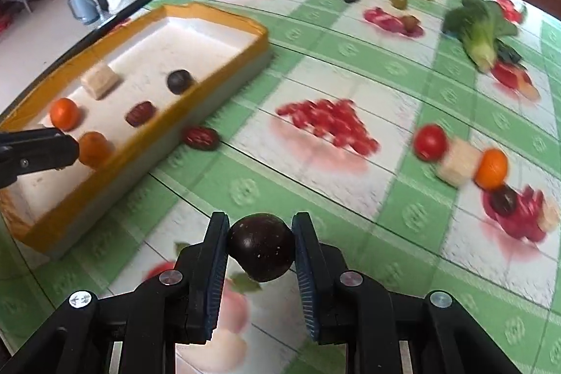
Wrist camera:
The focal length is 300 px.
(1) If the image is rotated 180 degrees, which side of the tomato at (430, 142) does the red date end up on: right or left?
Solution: Right
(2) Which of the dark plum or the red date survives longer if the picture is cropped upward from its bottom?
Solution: The red date
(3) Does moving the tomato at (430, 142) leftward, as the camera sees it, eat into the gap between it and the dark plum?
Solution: Yes
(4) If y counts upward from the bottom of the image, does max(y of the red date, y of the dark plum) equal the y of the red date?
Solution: Yes
